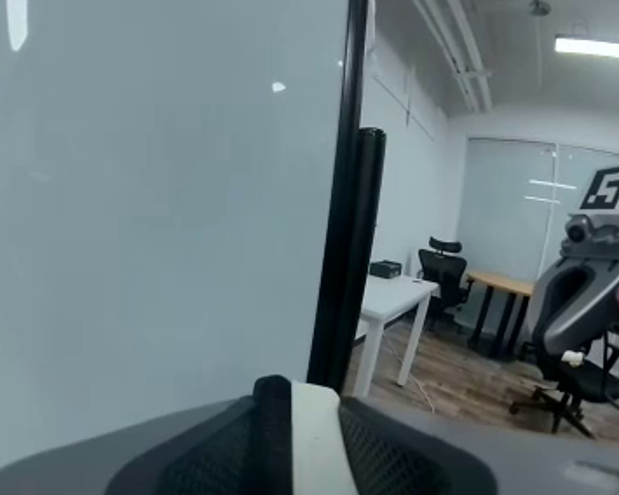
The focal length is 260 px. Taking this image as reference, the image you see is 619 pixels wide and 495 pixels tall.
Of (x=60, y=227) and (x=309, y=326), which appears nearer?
(x=60, y=227)

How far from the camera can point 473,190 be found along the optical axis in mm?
3035

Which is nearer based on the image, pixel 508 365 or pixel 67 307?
pixel 67 307

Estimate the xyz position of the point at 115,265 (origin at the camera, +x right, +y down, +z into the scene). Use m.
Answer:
(-0.064, 0.005, 0.074)

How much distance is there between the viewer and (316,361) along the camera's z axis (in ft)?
0.59

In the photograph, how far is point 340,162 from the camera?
161 millimetres

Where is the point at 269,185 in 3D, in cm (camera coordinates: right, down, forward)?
(-1.8, -2.9, 12.1)

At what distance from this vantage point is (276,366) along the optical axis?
14.8cm

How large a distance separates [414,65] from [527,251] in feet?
7.82

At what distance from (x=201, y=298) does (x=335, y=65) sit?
0.15m

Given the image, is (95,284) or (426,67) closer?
(95,284)

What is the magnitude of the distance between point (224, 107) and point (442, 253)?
115.69 inches

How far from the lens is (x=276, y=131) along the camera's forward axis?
11.8 centimetres

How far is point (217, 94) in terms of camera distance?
0.303 ft

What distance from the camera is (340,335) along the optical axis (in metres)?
0.19

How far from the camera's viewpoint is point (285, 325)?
0.15 m

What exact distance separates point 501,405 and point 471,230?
2111mm
